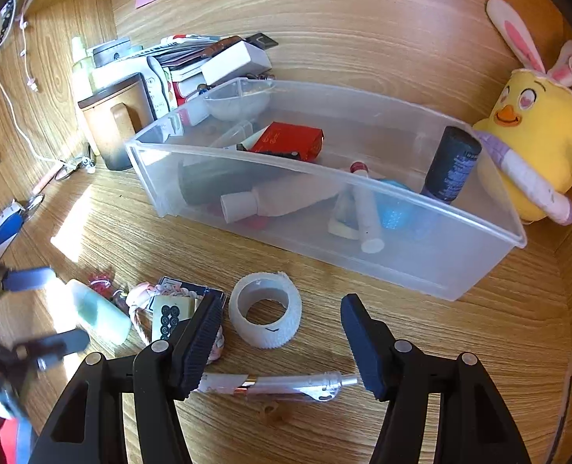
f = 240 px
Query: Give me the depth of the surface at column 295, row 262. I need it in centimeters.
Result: Looks like 16.4 cm.
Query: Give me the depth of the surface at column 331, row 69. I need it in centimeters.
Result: Looks like 27.7 cm.
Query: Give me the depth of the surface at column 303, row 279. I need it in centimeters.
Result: Looks like 15.5 cm.
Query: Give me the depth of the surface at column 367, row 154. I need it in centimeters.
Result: Looks like 24.5 cm.
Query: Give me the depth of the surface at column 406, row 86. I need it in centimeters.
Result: Looks like 25.4 cm.
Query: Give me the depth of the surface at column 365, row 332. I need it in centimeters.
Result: Looks like 8.1 cm.
